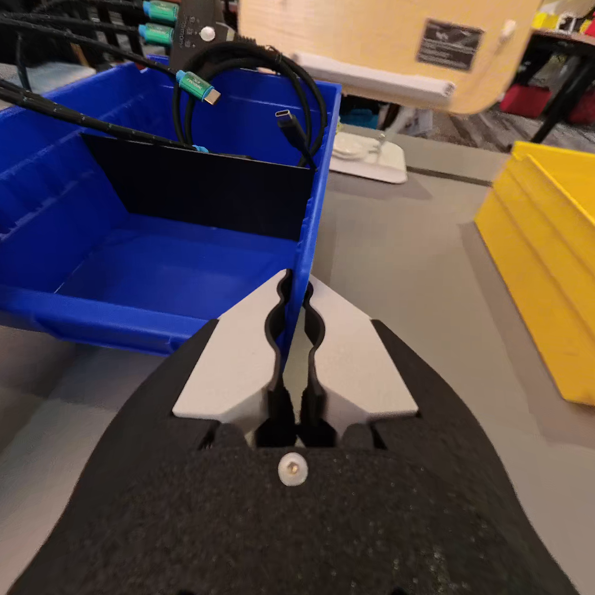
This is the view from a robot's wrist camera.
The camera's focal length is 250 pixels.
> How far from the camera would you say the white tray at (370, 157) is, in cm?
46.4 centimeters
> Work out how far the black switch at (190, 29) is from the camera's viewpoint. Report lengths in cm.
24.4 centimeters
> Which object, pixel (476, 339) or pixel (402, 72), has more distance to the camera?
pixel (402, 72)
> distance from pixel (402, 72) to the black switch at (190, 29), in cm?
24.8 centimeters
